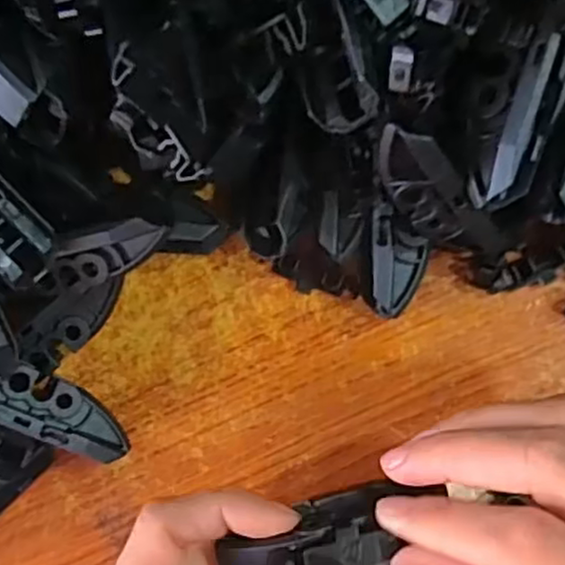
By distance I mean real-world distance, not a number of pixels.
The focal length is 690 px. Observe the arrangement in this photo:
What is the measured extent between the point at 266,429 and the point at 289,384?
19 millimetres

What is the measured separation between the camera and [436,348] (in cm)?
25.0

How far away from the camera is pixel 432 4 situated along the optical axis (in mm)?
181

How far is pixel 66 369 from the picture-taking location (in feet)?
0.814

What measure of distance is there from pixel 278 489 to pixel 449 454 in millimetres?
83

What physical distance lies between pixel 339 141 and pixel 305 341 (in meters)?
0.069

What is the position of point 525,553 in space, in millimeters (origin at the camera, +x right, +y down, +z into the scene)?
(57, 65, 162)

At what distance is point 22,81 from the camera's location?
18.2cm

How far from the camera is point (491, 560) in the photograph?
0.167m

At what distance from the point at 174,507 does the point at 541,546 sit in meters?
0.096

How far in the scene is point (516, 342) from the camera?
25.0 centimetres

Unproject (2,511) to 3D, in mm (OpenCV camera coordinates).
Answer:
(-105, 87, 242)

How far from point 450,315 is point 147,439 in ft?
0.384

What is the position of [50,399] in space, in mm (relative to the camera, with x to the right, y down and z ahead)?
(-77, 40, 221)

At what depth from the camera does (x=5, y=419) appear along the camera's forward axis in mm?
211

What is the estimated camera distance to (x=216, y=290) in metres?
0.253

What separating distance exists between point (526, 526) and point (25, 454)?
0.511 ft

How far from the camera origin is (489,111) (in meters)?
0.205
